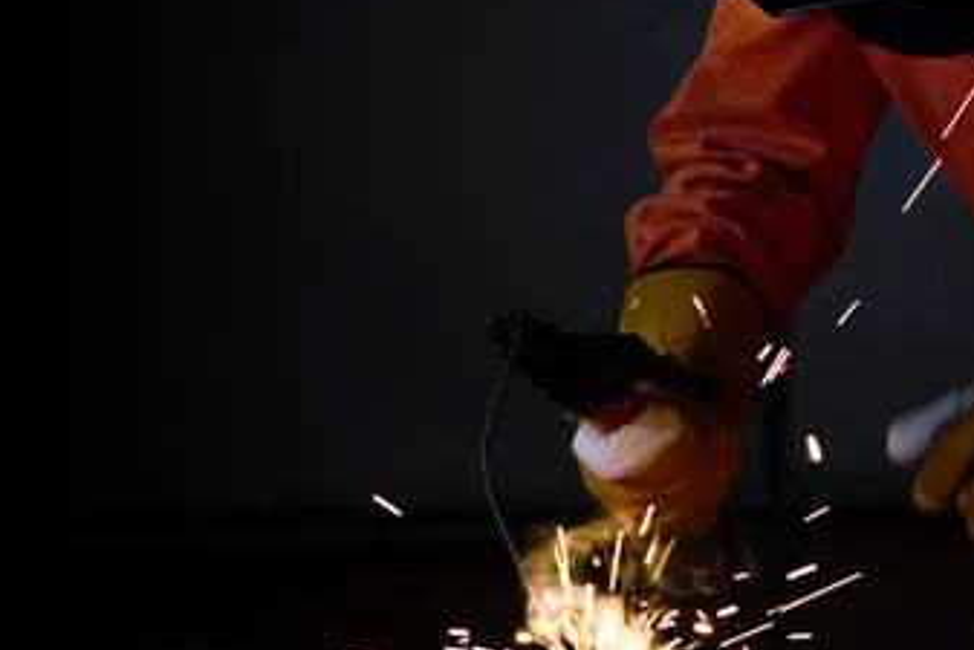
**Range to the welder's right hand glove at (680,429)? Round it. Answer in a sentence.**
Measured from the camera, the welder's right hand glove at (680,429) is 2.1 m away.

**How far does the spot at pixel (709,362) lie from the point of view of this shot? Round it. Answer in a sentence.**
From the look of it, the spot at pixel (709,362) is 2.2 m from the camera.

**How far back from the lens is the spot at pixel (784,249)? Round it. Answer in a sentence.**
The camera's distance to the spot at pixel (784,249) comes out to 2.2 m.

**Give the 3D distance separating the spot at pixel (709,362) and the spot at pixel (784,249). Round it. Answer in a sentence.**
Measured in 3D, the distance from the spot at pixel (709,362) to the spot at pixel (784,249) is 0.1 m.

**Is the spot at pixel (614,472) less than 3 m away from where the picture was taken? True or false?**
true

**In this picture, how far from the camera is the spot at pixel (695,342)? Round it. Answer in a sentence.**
From the lens, the spot at pixel (695,342) is about 2.2 m away.

